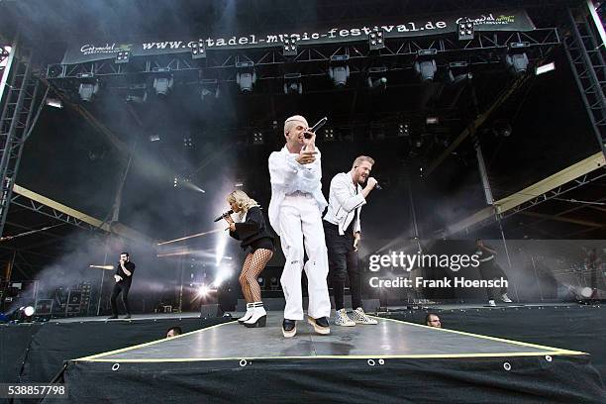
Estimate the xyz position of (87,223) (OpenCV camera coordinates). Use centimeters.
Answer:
(-731, 72, 1099)

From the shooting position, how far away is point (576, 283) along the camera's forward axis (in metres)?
9.21

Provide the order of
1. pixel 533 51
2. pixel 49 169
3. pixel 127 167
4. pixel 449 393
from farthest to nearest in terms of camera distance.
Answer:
pixel 127 167 > pixel 49 169 > pixel 533 51 > pixel 449 393

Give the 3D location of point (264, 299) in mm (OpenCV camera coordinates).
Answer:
(-924, 2365, 7852)

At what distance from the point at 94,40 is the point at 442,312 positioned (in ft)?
30.5

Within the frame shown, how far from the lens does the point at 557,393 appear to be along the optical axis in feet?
4.15

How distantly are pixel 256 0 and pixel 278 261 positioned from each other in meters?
8.85

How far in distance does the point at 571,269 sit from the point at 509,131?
4.41 metres

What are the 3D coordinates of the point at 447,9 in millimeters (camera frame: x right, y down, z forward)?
(3379, -4517, 7594)

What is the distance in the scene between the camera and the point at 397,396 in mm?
1303

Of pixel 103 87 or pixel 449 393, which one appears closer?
pixel 449 393

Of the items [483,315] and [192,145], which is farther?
[192,145]

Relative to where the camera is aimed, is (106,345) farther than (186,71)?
No

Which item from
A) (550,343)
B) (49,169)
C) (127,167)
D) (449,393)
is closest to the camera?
(449,393)

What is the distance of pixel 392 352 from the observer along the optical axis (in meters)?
1.50

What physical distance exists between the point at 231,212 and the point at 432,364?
310 centimetres

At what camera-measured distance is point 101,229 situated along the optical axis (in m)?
11.5

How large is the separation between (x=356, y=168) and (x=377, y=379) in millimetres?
2378

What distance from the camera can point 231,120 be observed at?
33.6ft

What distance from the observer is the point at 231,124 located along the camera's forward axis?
33.9ft

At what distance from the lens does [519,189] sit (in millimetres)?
10820

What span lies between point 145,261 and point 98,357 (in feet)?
50.3

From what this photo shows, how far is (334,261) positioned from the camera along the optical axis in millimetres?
3496
